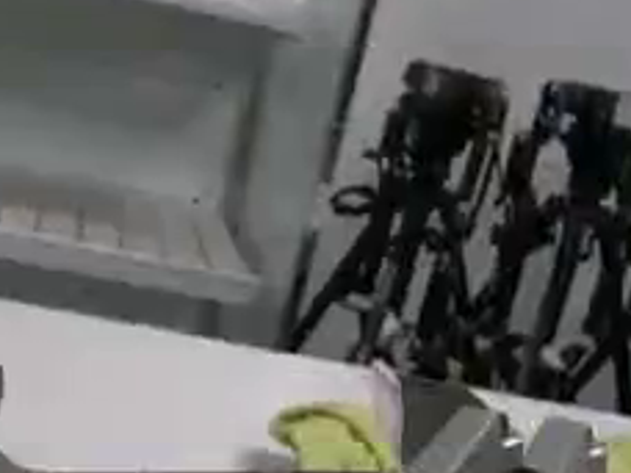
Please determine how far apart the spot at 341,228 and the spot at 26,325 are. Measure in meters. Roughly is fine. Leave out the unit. 0.9
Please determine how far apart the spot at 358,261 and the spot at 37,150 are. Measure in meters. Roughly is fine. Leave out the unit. 0.6
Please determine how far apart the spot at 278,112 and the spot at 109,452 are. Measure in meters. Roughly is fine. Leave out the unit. 0.9
